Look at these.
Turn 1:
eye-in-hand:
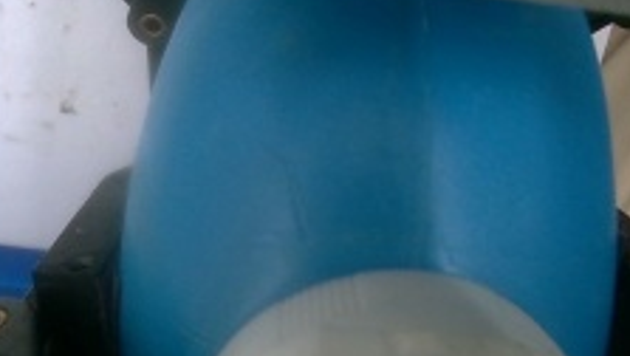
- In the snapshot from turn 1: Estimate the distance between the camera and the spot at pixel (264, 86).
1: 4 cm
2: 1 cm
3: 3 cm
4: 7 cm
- 4
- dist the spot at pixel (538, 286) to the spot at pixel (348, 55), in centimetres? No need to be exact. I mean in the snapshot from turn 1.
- 4 cm
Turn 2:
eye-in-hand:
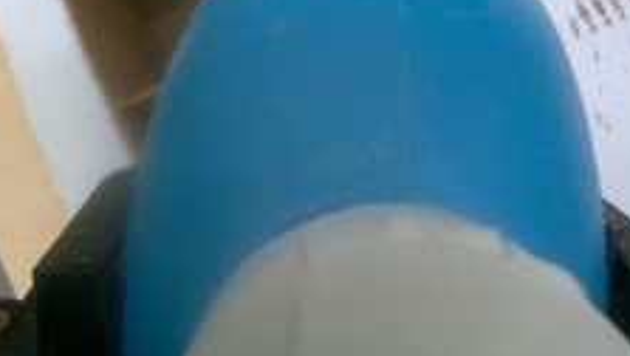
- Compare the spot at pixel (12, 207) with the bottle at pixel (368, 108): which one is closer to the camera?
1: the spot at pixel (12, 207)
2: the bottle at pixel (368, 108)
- 2
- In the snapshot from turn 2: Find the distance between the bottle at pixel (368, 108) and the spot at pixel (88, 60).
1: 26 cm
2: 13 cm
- 1
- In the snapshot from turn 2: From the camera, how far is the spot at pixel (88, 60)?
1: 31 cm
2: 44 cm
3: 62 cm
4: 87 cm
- 1
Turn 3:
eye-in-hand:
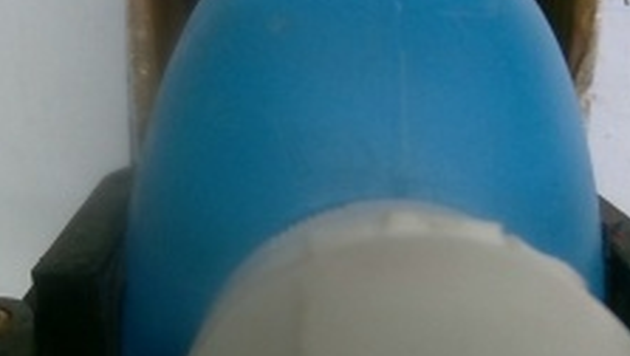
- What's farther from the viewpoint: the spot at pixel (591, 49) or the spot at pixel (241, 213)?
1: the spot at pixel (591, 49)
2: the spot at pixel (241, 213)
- 1
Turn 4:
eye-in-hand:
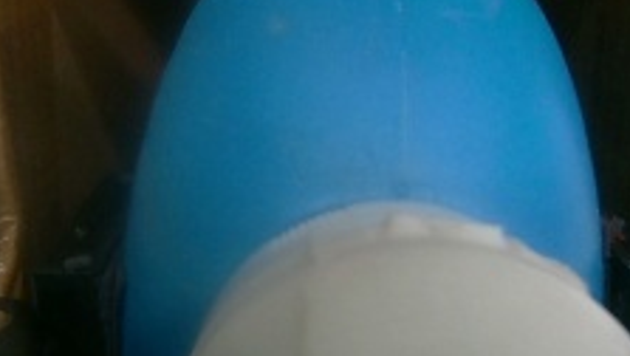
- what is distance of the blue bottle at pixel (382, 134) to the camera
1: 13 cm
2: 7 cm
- 2
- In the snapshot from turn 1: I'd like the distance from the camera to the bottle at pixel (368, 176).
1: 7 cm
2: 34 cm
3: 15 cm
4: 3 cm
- 1
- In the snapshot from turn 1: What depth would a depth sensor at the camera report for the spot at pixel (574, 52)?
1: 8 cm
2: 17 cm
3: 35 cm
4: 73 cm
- 1
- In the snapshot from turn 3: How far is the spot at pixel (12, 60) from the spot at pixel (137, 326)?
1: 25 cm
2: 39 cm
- 1
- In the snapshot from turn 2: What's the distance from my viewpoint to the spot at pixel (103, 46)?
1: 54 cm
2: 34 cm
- 2
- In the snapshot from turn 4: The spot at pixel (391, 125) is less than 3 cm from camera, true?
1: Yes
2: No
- 2
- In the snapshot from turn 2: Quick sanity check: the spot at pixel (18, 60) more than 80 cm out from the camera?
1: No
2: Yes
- 1
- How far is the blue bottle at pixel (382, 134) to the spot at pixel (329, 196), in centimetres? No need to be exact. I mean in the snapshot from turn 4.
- 1 cm
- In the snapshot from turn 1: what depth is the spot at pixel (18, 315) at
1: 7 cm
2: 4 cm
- 1
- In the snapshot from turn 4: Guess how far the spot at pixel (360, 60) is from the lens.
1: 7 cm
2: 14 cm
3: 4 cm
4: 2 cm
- 1
